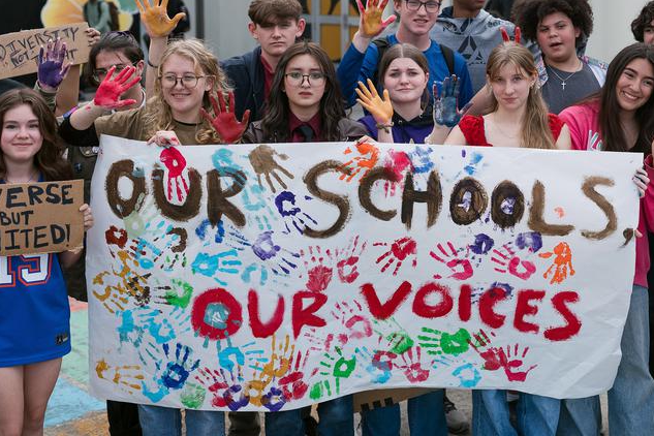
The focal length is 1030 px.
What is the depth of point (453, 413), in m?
4.766
